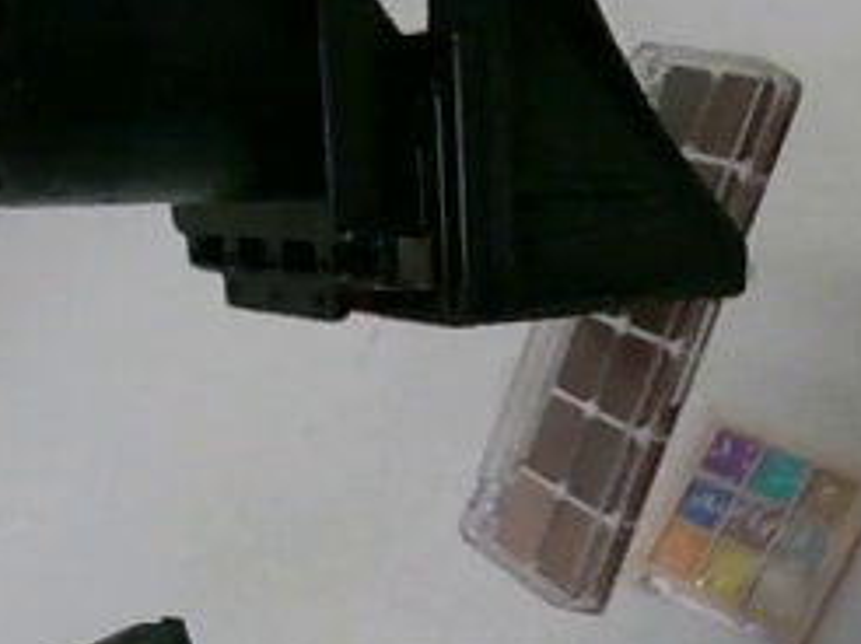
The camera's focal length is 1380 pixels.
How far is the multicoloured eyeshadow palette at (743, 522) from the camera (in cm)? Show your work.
Actual size ≈ 6.5 cm
Endpoints: (680, 491), (843, 572)
Size in the image = √((843 - 680)² + (572 - 491)²) = 182 px
Depth = focal length × actual size / size in the image = 1380 × 6.5 / 182 = 49.3 cm
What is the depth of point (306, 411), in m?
0.553
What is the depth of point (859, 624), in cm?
44.9
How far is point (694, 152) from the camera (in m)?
0.309
